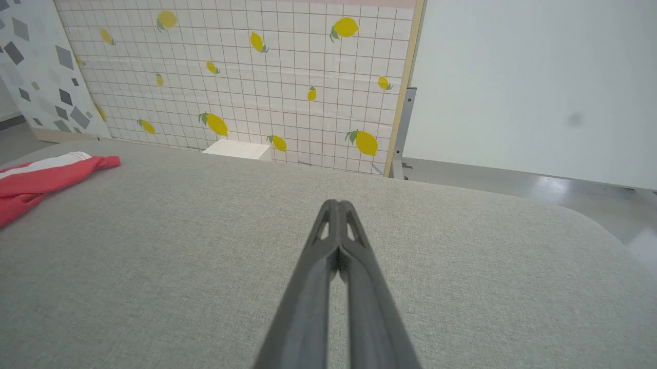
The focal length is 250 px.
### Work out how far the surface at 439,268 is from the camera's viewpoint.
10.3 inches

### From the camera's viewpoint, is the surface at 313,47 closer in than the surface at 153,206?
no

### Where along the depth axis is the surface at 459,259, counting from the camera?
10.8 inches

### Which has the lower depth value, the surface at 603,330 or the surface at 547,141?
the surface at 603,330

